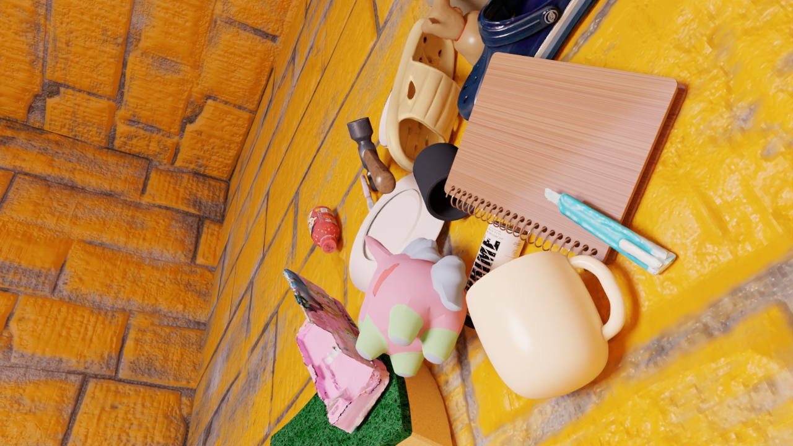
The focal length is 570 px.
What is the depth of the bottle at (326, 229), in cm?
118.4
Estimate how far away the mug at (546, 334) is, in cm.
46.0
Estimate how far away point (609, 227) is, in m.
0.456
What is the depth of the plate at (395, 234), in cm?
82.9
